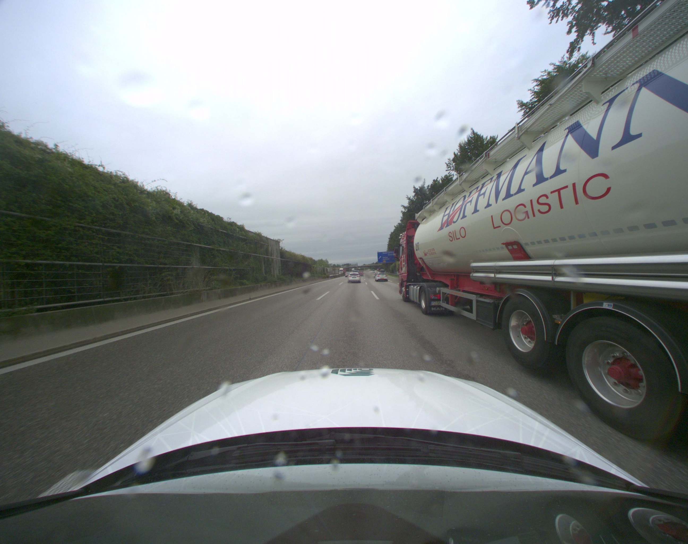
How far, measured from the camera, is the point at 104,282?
25.0 ft

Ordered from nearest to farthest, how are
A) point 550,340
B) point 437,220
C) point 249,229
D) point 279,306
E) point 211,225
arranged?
point 550,340, point 437,220, point 279,306, point 211,225, point 249,229

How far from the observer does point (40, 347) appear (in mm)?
5110

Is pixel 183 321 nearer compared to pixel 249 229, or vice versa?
pixel 183 321

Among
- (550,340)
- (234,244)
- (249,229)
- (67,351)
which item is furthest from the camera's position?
(249,229)

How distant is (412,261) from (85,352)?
1043cm

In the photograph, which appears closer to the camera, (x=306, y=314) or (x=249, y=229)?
(x=306, y=314)

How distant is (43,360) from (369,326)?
21.6 feet

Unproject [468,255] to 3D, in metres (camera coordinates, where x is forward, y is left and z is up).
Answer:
(5.84, -2.72, 0.34)

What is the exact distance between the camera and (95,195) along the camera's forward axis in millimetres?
6928

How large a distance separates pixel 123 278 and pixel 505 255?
10.3 metres

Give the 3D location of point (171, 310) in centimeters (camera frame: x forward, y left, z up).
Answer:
(890, 612, -137)

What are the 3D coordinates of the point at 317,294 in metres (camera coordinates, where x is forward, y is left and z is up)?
(17.26, 2.08, -1.62)

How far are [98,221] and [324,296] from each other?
10.8m

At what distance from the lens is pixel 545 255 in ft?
12.0

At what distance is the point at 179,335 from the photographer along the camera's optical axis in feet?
21.3

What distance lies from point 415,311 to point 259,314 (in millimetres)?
5837

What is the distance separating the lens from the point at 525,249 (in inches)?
155

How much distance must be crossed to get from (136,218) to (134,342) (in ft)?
14.9

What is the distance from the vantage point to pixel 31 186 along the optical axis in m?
5.78

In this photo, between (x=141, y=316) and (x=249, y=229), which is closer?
(x=141, y=316)

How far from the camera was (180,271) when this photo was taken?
35.9 ft

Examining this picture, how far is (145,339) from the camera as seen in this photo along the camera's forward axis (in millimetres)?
6014
